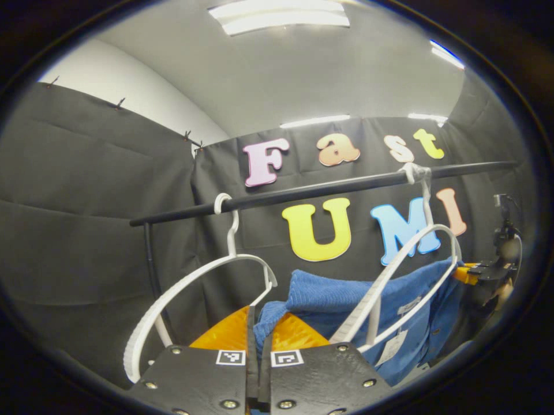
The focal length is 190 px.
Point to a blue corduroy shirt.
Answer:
[341, 297]

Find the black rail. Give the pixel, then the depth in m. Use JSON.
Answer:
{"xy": [324, 188], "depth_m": 0.232}

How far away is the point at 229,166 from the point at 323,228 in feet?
2.359

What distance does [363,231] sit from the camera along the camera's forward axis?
0.787 meters

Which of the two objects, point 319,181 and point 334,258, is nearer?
point 334,258

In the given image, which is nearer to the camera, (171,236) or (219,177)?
(171,236)

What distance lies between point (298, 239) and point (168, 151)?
39.25 inches

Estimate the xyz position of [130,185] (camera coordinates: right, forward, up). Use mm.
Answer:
(-684, 661, 122)

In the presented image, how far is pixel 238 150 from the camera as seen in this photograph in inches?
46.06

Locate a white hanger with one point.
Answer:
(393,276)

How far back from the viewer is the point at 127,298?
45.2 centimetres

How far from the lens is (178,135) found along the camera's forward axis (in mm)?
1136

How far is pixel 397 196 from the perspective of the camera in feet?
2.684

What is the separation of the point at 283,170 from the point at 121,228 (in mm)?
912

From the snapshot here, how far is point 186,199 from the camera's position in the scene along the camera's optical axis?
1.010 metres

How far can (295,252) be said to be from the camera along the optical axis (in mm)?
800

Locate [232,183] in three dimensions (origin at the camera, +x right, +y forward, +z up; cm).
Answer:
(-26.6, 107.2, 16.8)

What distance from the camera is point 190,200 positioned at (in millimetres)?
1036

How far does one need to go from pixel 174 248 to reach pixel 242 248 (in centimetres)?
34.1
